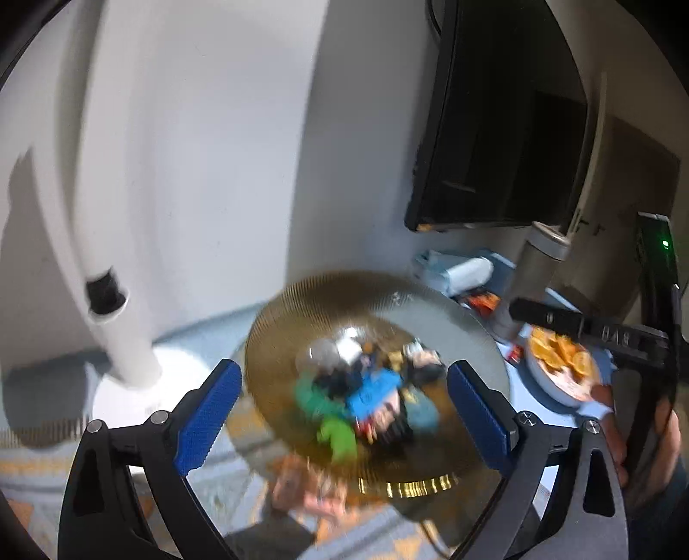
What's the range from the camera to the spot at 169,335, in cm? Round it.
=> 28
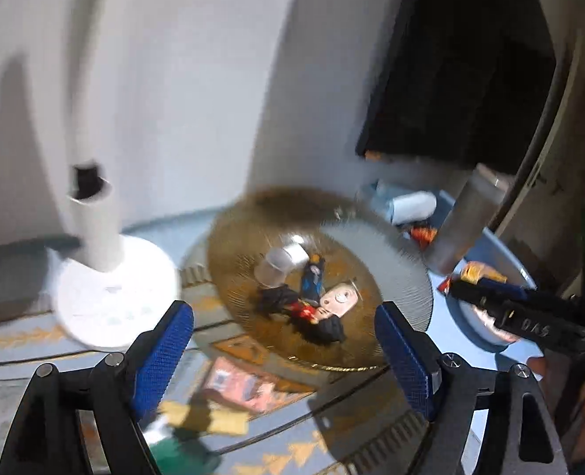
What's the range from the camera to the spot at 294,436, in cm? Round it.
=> 20
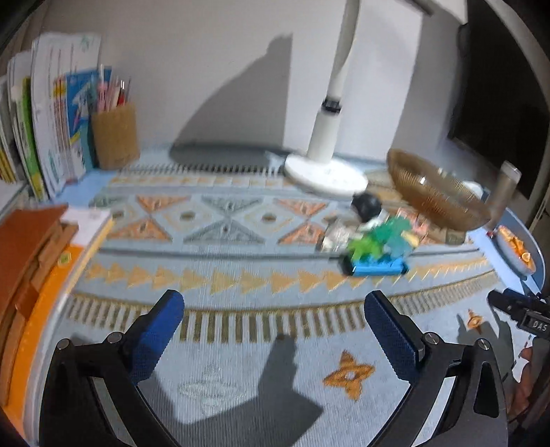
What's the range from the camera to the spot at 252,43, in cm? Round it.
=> 30
